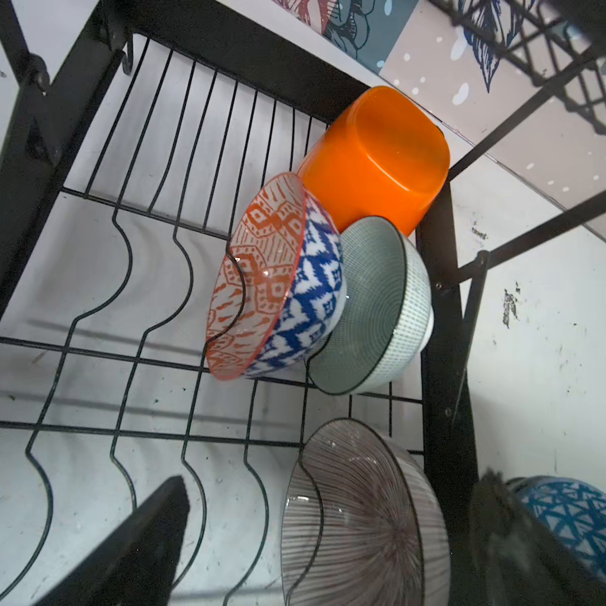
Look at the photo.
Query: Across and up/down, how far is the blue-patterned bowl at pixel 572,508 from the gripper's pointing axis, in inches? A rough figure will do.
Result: It's 7in right and 6in down.
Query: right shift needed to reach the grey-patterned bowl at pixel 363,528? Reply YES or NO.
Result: YES
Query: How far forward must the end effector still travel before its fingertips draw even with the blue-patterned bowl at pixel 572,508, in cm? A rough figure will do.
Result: 9cm forward.
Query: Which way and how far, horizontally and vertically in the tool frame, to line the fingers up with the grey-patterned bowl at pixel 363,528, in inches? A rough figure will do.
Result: It's 1in right and 5in down in the gripper's frame.
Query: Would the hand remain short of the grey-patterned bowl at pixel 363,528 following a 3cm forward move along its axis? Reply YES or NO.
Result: YES
